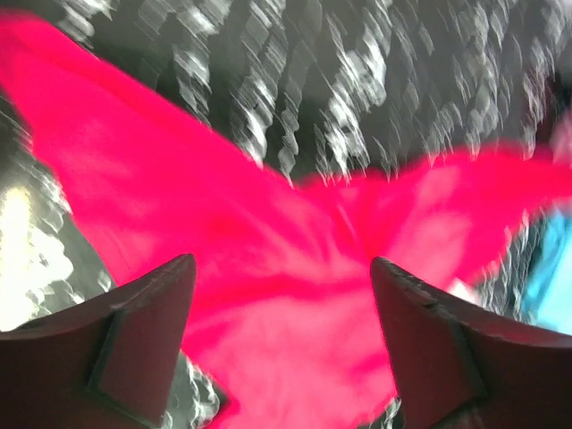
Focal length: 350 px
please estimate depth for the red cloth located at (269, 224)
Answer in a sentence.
The range from the camera to the red cloth located at (269, 224) is 35.2 centimeters.
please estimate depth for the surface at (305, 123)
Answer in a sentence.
The range from the camera to the surface at (305, 123) is 35.4 centimeters.
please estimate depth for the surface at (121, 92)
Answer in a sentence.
The range from the camera to the surface at (121, 92) is 27.1 centimeters.
